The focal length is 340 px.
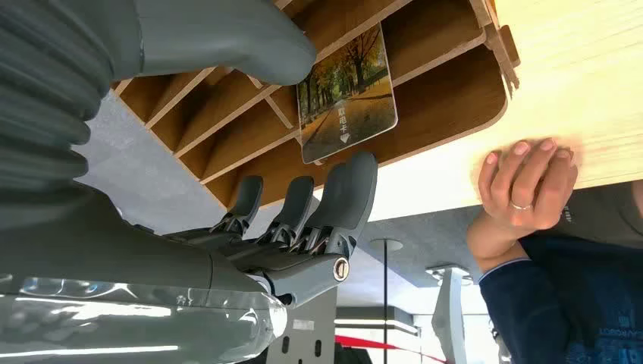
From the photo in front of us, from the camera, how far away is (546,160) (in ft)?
1.074

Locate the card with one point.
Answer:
[348, 94]

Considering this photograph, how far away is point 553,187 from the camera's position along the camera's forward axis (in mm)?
325
